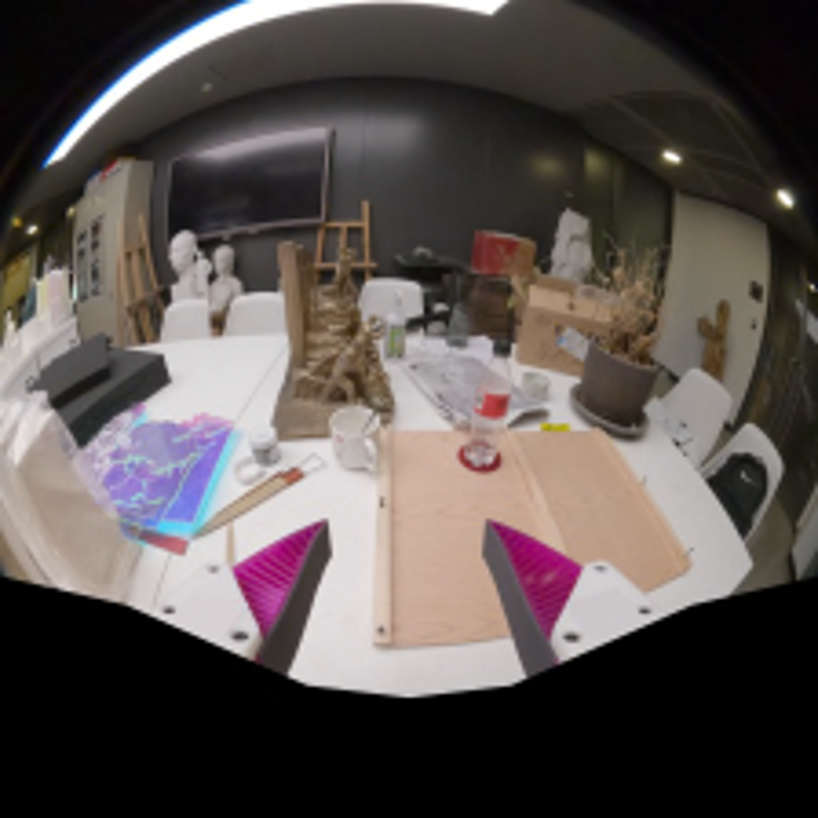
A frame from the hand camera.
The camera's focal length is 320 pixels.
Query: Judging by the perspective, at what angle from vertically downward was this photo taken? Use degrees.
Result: Around 57°.
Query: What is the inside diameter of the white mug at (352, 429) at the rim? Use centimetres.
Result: Around 8.2 centimeters.
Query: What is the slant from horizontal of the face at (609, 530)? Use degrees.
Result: Around 1°.
